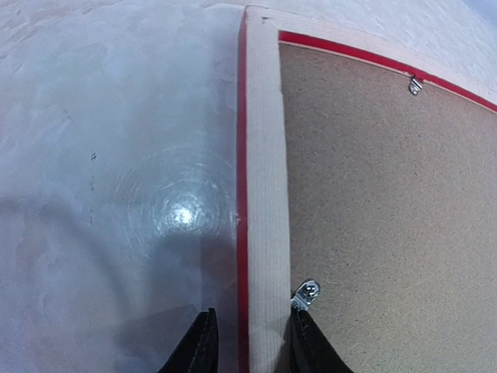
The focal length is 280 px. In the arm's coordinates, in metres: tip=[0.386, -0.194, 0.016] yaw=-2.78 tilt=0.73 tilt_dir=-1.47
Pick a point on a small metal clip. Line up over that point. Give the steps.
Small metal clip: at (307, 291)
Spot straight below the gripper: (252, 322)
Gap right in the picture ≈ 0.025 m
Gap up in the picture ≈ 0.010 m
Picture right, in the arm's axes = (cos(yaw), sin(yaw)) = (cos(-2.78), sin(-2.78)) = (-0.935, -0.354)
Picture up, in the arm's axes = (-sin(yaw), cos(yaw)) = (0.354, -0.935)
Move = gap right * picture right + gap up * picture up = 0.025 * (-0.935, -0.354) + 0.010 * (0.354, -0.935) = (-0.020, -0.018) m
New position = tip + move = (0.386, -0.194) + (-0.020, -0.018) = (0.366, -0.212) m
Length of the move = sqrt((-0.020)^2 + (-0.018)^2) = 0.027 m
Lined up to begin with (within 0.02 m)? 0.027 >= 0.02, so no
